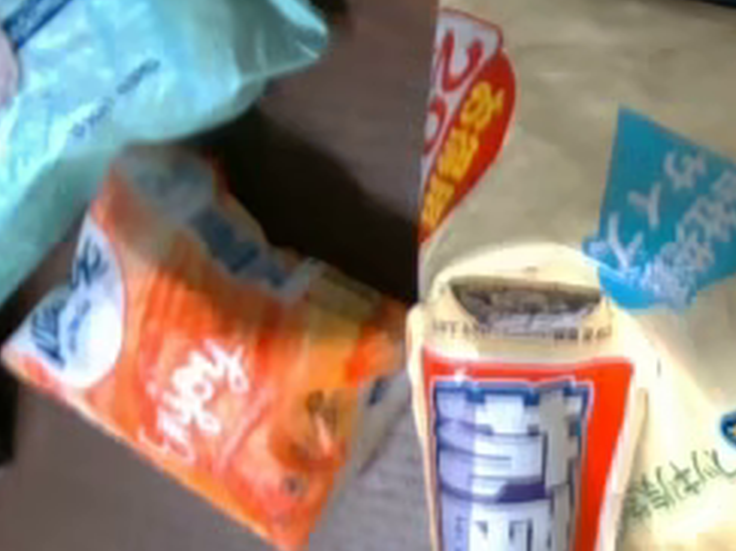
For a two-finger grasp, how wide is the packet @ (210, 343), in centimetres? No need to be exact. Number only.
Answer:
5
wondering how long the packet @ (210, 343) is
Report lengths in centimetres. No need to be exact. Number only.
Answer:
7
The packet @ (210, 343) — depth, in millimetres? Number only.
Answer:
174
